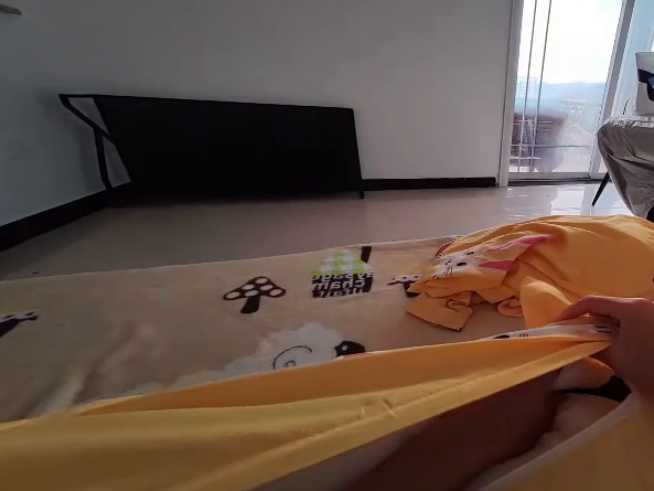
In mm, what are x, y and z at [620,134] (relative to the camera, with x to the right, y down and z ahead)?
(1073, -585, 1058)

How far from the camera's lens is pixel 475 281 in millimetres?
517

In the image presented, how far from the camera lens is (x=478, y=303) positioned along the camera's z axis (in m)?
0.546

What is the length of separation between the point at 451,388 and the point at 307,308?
45.5 centimetres

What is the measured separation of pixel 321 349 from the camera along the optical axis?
21.59 inches

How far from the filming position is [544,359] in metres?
0.210

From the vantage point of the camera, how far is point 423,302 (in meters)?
0.577

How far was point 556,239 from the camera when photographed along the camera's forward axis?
476mm

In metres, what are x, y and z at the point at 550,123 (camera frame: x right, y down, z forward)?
(1.660, -1.334, 2.433)

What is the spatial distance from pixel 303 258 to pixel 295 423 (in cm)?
62.4

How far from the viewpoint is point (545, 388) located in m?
0.231

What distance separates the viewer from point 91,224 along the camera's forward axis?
92.24 inches

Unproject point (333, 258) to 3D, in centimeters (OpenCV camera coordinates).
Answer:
(1.3, 3.7, 83.4)

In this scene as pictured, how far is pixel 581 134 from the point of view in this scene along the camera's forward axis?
3559 mm
